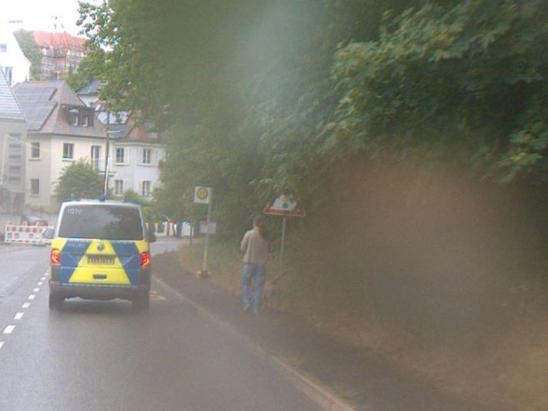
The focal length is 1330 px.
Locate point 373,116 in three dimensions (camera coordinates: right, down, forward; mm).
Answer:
(993, -865, 13861)

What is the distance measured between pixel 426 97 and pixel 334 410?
4015 mm

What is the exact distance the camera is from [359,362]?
14.6 m

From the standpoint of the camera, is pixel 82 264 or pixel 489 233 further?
pixel 82 264

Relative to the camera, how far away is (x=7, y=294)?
2814 centimetres

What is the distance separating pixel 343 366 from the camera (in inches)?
557

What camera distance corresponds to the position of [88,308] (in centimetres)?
2497

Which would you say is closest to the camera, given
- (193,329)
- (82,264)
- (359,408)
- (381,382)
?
(359,408)

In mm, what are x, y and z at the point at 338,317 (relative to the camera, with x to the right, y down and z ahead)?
(920, 1543, 19632)

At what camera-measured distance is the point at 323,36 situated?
19.1 meters

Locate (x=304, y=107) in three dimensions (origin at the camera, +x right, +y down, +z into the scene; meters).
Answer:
(0.37, -1.14, 16.56)

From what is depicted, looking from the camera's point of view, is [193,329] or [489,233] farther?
[193,329]

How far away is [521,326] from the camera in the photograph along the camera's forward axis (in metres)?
15.9

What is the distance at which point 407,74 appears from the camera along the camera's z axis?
13.0m

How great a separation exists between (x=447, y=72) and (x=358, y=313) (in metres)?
5.90

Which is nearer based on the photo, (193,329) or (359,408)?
(359,408)

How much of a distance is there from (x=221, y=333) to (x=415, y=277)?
348cm

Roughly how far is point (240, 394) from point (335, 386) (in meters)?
0.99

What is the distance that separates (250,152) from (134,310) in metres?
12.8

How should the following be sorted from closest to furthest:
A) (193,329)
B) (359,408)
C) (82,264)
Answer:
(359,408) → (193,329) → (82,264)

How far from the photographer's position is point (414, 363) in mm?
14728

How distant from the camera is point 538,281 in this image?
56.3 ft

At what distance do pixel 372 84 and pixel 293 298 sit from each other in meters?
11.3
